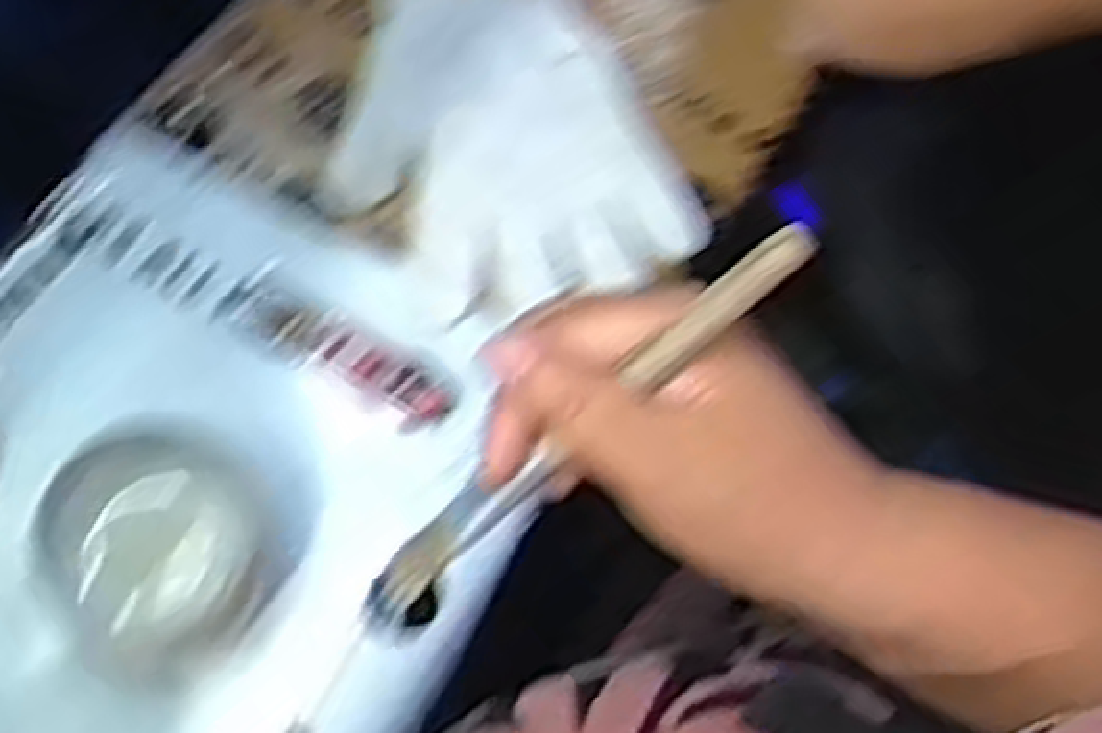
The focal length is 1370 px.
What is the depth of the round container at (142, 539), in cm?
51.9
